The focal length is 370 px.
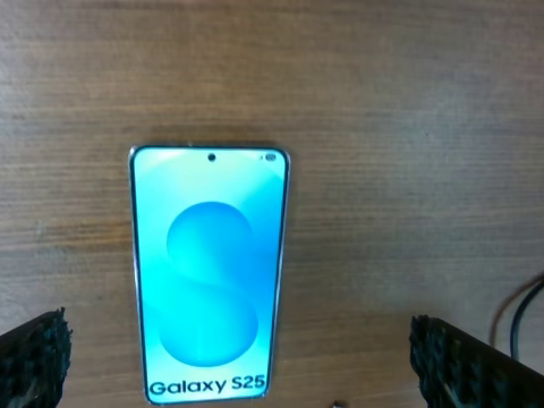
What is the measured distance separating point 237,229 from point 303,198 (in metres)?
0.04

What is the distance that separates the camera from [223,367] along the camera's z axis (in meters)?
0.20

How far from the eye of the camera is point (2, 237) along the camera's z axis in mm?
158

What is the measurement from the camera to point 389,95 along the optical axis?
0.18m

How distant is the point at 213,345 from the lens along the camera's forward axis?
0.631 ft

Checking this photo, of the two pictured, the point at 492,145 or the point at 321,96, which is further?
the point at 492,145

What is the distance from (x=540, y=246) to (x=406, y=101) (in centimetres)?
13.5

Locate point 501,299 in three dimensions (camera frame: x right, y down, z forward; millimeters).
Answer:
(145, 61, 242)

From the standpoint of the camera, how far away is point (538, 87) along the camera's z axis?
0.644ft

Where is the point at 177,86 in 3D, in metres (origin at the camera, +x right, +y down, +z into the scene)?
(-0.041, -0.050, 0.155)

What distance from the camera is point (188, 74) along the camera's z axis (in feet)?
0.51

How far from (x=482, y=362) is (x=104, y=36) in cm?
16.2

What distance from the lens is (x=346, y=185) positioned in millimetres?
189

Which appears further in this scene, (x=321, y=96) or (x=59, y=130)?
(x=321, y=96)

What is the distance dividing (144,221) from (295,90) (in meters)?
0.09

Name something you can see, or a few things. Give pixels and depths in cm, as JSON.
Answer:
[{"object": "phone", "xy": [210, 278], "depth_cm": 18.0}]

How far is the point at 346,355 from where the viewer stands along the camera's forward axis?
228mm

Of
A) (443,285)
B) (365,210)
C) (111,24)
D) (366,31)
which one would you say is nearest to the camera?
(111,24)
